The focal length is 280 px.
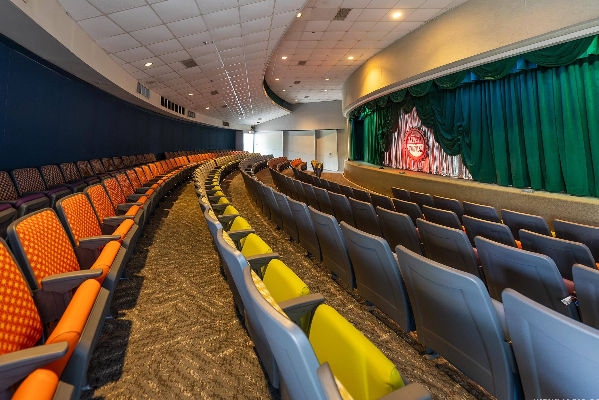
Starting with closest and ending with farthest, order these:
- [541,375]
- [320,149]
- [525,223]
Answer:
[541,375] → [525,223] → [320,149]

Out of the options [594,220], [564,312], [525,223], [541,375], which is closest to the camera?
[541,375]

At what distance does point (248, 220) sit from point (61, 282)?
3014mm

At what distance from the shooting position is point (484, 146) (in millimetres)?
5540

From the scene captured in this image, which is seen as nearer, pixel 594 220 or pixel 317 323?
pixel 317 323

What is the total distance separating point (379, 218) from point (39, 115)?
19.0 feet

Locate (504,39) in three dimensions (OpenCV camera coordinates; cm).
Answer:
(295, -231, 417)

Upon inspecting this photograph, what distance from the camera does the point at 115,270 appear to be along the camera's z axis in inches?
63.1

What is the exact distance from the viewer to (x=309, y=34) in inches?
260

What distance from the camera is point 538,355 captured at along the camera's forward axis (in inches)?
37.4

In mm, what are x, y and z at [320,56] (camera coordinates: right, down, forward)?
(609, -4213, 8353)

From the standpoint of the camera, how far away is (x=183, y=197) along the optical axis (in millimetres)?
6121

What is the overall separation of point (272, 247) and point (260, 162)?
34.8 ft

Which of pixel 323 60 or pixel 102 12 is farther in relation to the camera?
pixel 323 60

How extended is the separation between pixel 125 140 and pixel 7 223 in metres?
6.44

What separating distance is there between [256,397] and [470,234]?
2369 mm

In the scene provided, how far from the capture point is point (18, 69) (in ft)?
13.6

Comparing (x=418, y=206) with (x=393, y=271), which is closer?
(x=393, y=271)

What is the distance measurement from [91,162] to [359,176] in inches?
303

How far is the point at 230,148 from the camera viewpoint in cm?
1967

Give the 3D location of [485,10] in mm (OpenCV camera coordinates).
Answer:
(2906, -2964, 4534)

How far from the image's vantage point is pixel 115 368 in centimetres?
142

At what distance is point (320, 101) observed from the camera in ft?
55.7
